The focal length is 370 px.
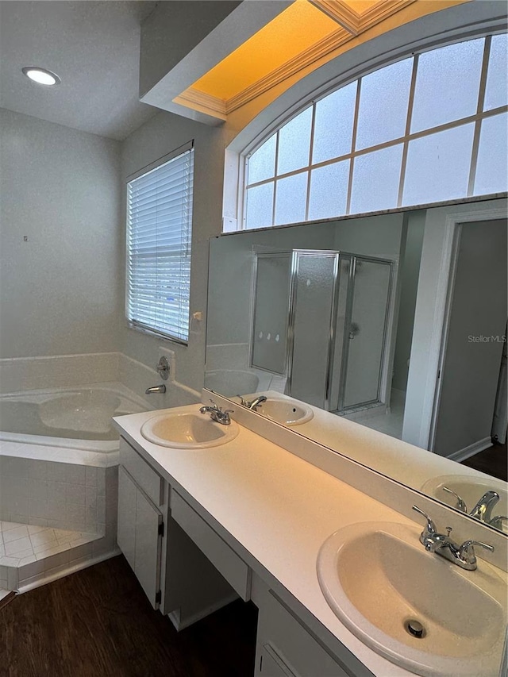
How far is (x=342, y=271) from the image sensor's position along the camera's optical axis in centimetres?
138

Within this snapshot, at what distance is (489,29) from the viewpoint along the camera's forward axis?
1.06m

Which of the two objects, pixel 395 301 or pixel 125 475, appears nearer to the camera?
pixel 395 301

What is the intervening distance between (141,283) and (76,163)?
1.05 meters

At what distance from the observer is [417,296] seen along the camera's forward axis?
114cm

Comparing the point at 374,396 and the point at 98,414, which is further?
the point at 98,414

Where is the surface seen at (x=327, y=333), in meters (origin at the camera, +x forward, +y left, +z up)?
(1.46, -0.29, 0.02)

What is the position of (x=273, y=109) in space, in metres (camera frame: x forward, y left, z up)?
(1.66, -0.09, 1.04)

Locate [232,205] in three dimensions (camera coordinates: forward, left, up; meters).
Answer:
(1.96, 0.11, 0.71)

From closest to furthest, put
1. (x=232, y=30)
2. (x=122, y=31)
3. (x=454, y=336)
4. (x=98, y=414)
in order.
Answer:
(x=454, y=336)
(x=232, y=30)
(x=122, y=31)
(x=98, y=414)

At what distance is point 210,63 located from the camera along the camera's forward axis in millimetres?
1447

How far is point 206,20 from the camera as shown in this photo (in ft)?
4.23

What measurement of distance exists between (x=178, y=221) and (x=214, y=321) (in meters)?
0.84

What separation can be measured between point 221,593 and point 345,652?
1.20 m

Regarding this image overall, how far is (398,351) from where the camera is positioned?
120 cm

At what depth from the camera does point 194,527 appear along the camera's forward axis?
1.21m

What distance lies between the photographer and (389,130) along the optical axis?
1.30 m

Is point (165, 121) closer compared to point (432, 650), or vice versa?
point (432, 650)

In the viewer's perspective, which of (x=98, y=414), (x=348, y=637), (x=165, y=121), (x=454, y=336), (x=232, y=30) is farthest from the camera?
(x=98, y=414)

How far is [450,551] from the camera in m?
0.92

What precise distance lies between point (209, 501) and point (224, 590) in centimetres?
88

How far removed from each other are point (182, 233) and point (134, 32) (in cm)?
101

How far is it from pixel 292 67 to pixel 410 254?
100cm
